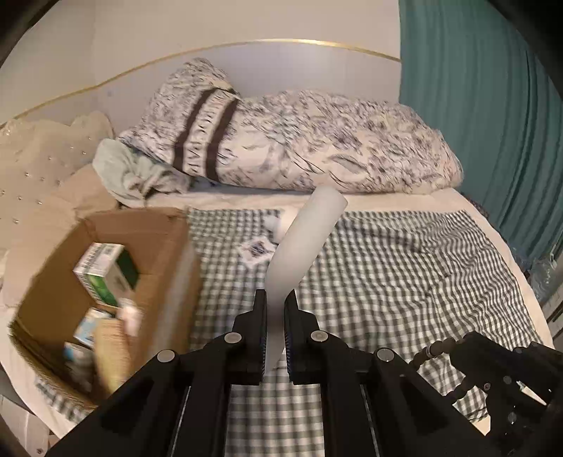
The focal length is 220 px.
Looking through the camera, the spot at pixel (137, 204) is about 56.3 cm away.
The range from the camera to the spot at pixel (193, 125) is 47.8 cm.
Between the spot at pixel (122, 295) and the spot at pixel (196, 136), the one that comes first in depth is the spot at pixel (122, 295).
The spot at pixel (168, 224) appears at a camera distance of 29.0 cm.
